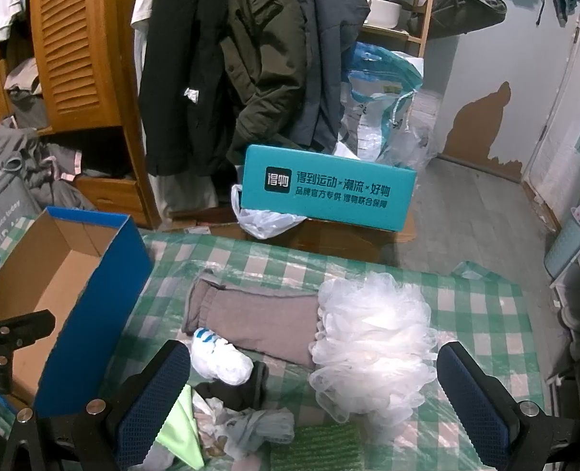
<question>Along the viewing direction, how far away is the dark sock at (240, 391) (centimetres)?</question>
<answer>about 28.1 centimetres</answer>
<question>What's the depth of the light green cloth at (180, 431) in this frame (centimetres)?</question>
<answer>about 24.4 centimetres</answer>
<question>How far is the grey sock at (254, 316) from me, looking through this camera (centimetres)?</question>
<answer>about 35.1 centimetres</answer>
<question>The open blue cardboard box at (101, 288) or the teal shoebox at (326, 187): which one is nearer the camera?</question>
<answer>the open blue cardboard box</answer>
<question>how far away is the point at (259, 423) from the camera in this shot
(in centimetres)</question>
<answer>about 25.7 centimetres</answer>
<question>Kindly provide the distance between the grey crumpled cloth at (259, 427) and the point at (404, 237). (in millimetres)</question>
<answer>about 547 millimetres</answer>
